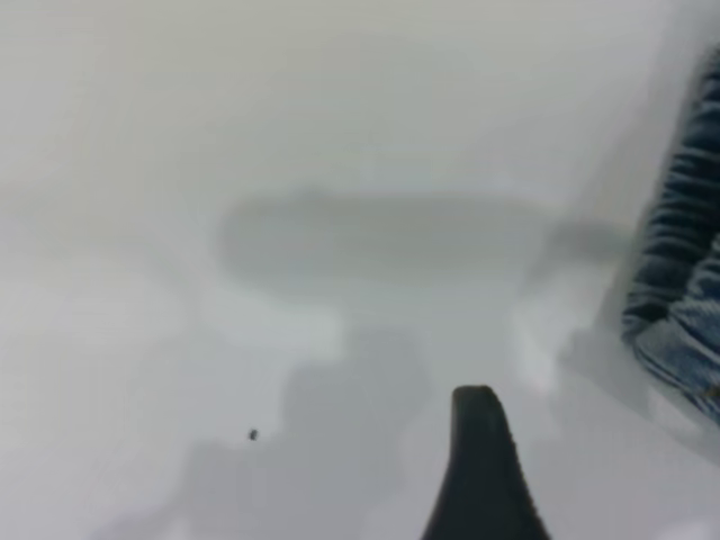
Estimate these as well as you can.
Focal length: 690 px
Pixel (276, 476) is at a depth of 16 cm.
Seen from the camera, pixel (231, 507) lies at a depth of 16 cm.
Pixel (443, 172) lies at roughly 18 cm from the camera.
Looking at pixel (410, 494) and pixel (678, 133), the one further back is pixel (678, 133).
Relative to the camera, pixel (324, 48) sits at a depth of 19 cm.
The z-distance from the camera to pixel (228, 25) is 19 cm.
